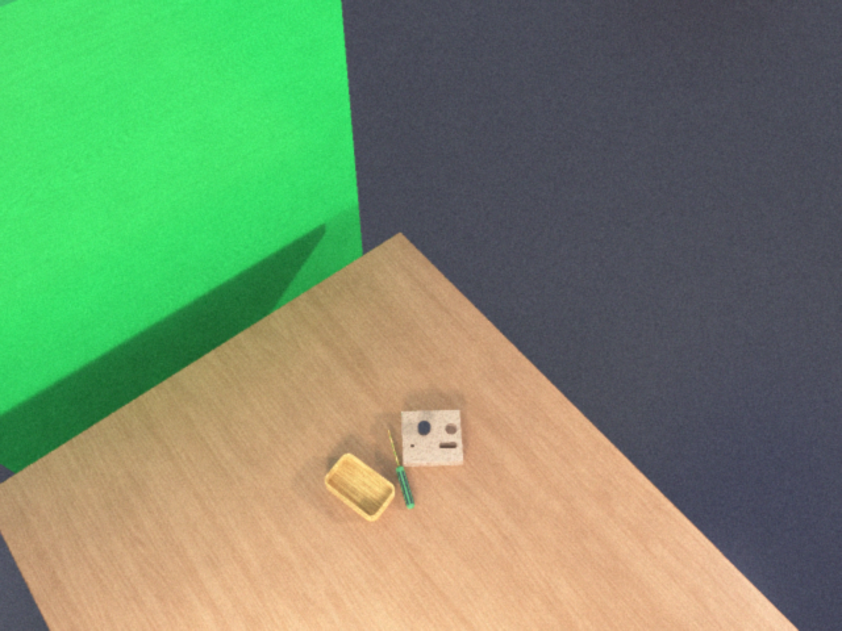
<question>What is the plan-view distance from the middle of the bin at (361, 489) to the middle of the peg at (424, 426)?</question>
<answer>~0.132 m</answer>
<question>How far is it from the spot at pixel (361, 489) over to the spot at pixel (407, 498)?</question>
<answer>~0.072 m</answer>
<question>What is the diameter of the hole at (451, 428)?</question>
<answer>~0.020 m</answer>
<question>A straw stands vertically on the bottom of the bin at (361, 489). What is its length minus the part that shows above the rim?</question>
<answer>~0.017 m</answer>
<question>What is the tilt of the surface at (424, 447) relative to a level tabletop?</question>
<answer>~0°</answer>
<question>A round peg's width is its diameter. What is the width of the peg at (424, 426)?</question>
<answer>~0.021 m</answer>
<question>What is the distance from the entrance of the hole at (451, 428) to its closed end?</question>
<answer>~0.011 m</answer>
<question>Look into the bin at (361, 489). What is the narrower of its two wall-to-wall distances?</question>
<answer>~0.054 m</answer>
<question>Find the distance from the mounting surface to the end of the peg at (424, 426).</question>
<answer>~0.012 m</answer>
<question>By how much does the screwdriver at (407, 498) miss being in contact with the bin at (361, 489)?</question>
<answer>~0.010 m</answer>
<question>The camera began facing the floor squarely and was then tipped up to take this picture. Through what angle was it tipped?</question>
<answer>~31°</answer>
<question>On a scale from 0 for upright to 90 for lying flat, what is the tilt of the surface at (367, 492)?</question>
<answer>~90°</answer>
